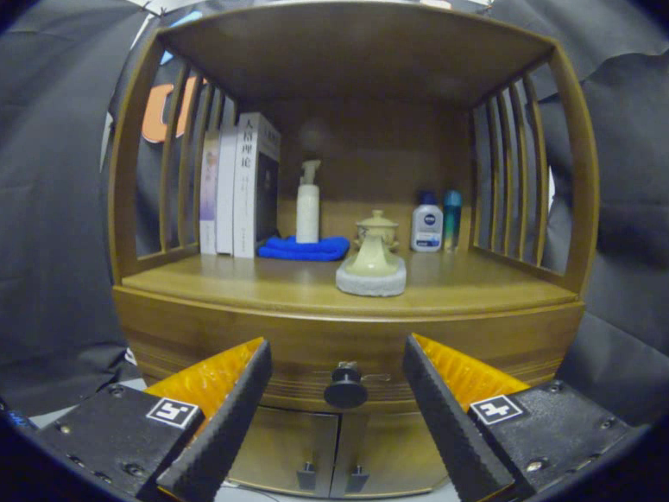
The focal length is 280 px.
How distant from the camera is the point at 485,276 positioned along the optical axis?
1.099ft

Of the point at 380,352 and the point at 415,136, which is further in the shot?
the point at 415,136

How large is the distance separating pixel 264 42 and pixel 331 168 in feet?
1.069

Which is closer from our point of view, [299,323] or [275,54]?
[299,323]

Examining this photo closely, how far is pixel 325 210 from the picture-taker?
1.879 ft

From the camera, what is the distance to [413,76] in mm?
383

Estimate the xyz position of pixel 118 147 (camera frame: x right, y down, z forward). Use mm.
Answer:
(-244, -127, 217)

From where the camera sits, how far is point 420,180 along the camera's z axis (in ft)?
1.802

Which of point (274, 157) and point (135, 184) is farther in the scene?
point (274, 157)

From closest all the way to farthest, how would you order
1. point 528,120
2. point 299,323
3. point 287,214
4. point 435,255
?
point 299,323 < point 528,120 < point 435,255 < point 287,214

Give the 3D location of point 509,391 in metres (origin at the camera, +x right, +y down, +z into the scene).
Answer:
(0.068, 0.065, 0.078)

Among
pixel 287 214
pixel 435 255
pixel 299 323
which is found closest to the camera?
pixel 299 323

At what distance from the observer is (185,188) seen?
38.5cm

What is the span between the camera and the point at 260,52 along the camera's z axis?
30.5cm

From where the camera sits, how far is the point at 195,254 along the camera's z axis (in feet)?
1.381

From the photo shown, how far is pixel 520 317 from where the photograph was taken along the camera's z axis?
225mm

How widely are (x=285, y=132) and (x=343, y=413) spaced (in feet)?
1.913

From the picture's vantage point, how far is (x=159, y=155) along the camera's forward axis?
81.6 centimetres

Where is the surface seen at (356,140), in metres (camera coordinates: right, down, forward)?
(0.047, -0.264, 0.539)

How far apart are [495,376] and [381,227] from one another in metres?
0.419

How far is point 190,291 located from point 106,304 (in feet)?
3.311

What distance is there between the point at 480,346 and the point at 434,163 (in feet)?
1.479

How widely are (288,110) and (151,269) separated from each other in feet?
1.522
